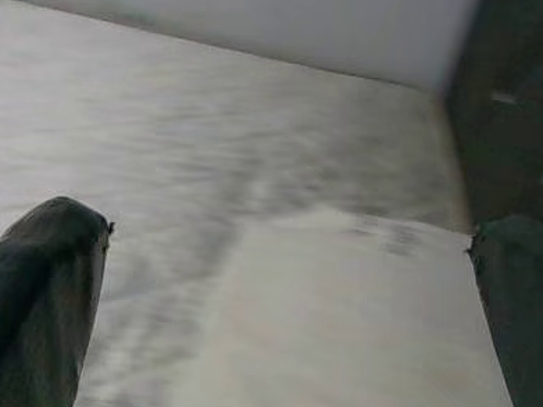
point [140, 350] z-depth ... 54 centimeters
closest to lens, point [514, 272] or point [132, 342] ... point [514, 272]
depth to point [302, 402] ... 35 centimeters
